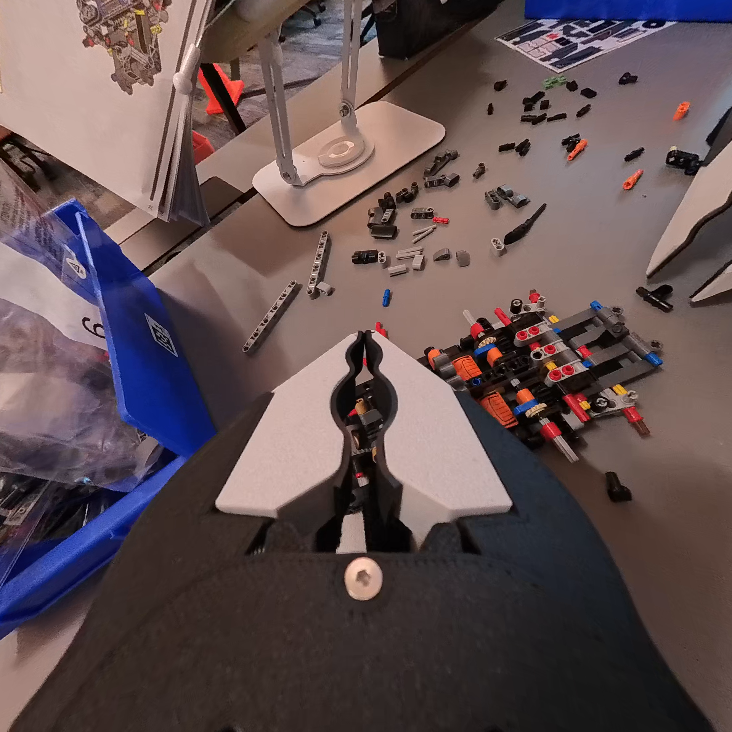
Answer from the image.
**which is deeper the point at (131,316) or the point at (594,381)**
the point at (131,316)

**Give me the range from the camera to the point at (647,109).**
0.311 metres

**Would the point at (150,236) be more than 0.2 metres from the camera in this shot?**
yes

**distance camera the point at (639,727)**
0.036 metres

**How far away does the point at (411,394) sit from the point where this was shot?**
0.094 metres

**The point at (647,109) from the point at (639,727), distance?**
0.481 metres

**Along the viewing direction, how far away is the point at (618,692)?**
0.039 metres

